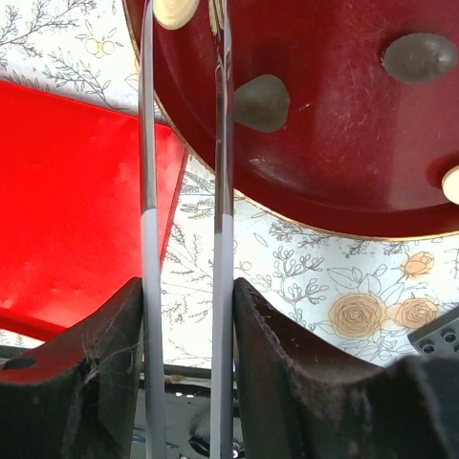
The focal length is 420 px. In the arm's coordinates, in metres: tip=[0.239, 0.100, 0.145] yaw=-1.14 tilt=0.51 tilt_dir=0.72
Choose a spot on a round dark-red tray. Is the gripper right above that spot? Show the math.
Round dark-red tray: pixel (355, 124)
Where the gripper would land: (224, 183)
Gap right in the picture ≈ 0.079 m
Gap up in the picture ≈ 0.040 m
Picture right, in the arm's axes = (cos(yaw), sin(yaw)) = (cos(-1.14), sin(-1.14)) = (0.418, -0.909)
Picture up, in the arm's axes = (-sin(yaw), cos(yaw)) = (0.909, 0.418)
Move = gap right × picture right + gap up × picture up = 0.079 × (0.418, -0.909) + 0.040 × (0.909, 0.418) = (0.069, -0.055) m
Goal = tip + move = (0.239, 0.100) + (0.069, -0.055) = (0.308, 0.045) m
Length of the move = √(0.069² + (-0.055)²) = 0.088 m
Lined up (within 0.02 m)? 0.088 ≥ 0.02, so no
